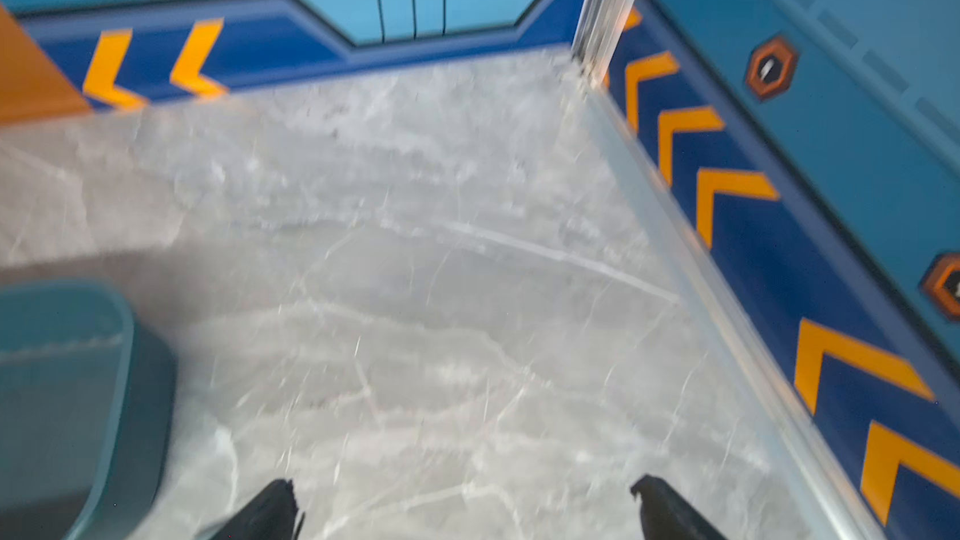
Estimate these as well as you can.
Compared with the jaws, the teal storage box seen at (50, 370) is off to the left.
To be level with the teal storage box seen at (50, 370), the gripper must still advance 15 cm.
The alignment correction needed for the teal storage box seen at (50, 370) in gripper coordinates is 30 cm left and 9 cm down.
